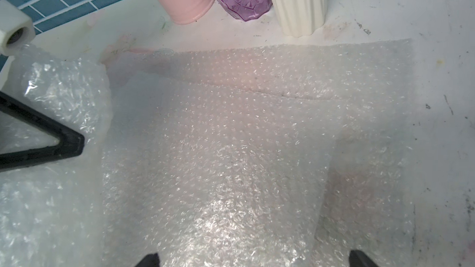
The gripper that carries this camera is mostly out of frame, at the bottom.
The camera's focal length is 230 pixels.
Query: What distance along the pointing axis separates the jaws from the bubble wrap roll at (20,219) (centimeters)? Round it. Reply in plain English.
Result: In the pointing direction, the distance still to close between the jaws and the bubble wrap roll at (20,219) is 5 cm.
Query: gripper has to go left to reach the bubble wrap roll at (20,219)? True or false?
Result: True
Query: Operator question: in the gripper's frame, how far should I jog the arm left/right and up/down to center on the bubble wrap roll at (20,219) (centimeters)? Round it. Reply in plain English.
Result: The alignment correction needed for the bubble wrap roll at (20,219) in the gripper frame is 15 cm to the left and 3 cm down.
